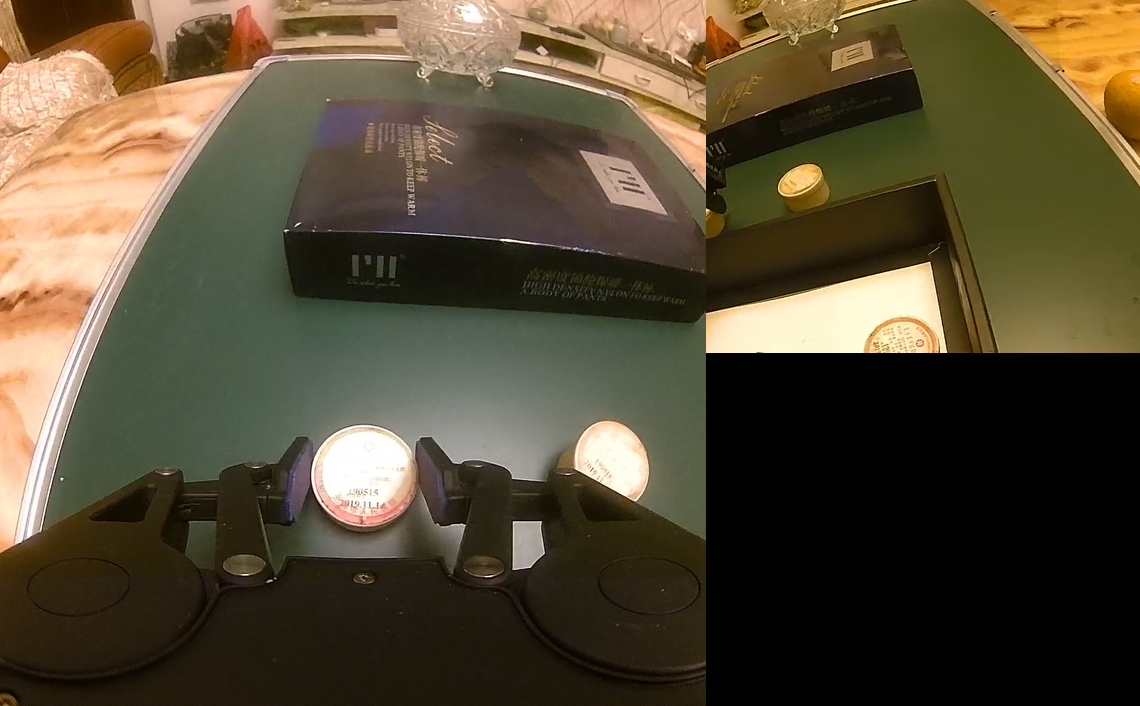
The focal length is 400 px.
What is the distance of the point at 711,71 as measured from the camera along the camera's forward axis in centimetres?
75.1

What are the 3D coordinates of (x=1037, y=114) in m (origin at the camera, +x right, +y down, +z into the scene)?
(0.114, -0.064, 0.390)

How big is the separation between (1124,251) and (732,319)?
28.9 centimetres

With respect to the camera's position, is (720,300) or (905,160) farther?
(905,160)

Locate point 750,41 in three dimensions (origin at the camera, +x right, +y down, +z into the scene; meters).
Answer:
(-0.852, -0.737, 1.888)

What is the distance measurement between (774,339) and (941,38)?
0.480 meters

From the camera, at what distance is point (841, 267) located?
0.910ft

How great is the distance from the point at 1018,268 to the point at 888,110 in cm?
23.2

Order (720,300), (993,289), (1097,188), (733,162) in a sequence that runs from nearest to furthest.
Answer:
(993,289) → (720,300) → (1097,188) → (733,162)

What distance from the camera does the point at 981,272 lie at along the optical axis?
263 mm

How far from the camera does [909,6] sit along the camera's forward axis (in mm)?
745

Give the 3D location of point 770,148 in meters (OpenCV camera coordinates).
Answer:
(-0.166, -0.036, 0.425)

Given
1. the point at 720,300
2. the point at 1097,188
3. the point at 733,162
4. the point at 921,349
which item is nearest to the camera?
the point at 921,349

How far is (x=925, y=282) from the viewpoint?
0.261 m

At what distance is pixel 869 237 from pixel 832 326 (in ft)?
0.214

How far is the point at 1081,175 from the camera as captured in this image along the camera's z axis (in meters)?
0.316

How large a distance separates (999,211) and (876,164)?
5.01 inches

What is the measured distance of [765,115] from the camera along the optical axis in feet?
1.323

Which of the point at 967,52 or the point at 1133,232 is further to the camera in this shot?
the point at 967,52

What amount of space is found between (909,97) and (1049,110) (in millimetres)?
144

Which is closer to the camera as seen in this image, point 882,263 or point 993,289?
point 993,289

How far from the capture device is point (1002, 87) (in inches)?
17.31

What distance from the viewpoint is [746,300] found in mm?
270
